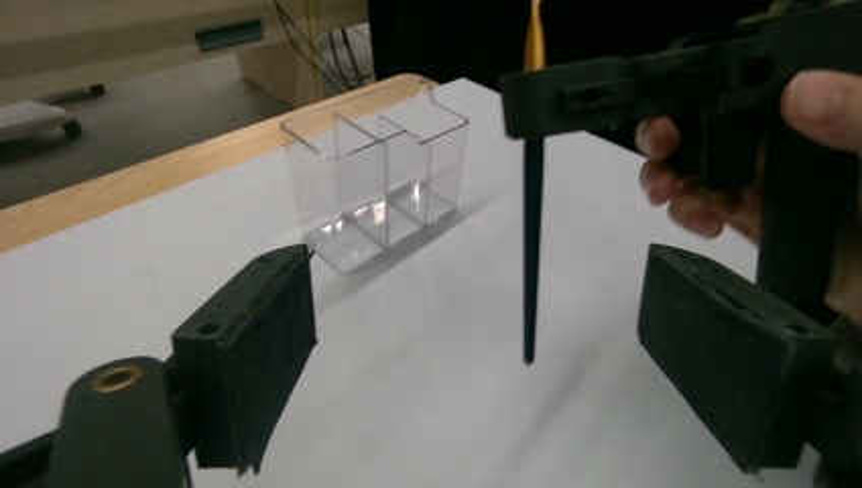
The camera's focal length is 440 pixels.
the organizer_width ... 13.3cm
camera range to the organizer ... 28.6cm
